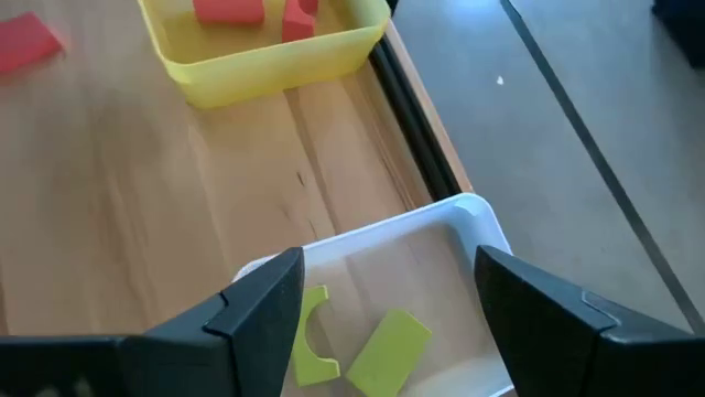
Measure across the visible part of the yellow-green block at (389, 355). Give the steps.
True span ~ 3.8 cm
Endpoints: (368, 340), (412, 371)
Span in pixels = sqrt((412 - 368)**2 + (371 - 340)**2) = 54 px
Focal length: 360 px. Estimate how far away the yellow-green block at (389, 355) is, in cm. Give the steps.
Depth = focal length * true span / span in pixels = 360 * 3.8 / 54 = 25.3 cm
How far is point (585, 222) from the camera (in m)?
1.413
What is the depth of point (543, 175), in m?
1.439
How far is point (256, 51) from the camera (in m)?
0.269
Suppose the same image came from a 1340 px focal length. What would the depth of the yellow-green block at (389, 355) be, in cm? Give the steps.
Depth = focal length * true span / span in pixels = 1340 * 3.8 / 54 = 94.3 cm
